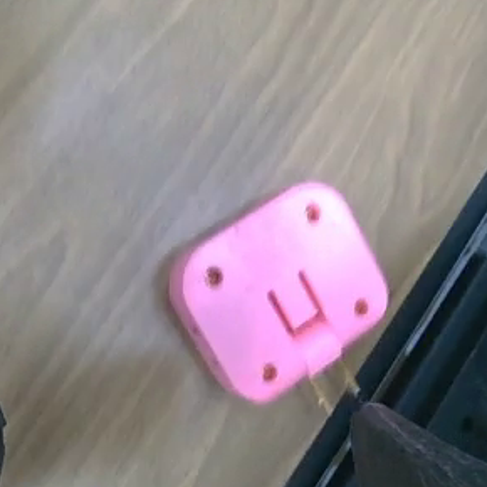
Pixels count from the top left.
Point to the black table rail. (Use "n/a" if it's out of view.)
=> (x=452, y=350)
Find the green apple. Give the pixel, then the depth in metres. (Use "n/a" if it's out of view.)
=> n/a
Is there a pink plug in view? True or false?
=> True
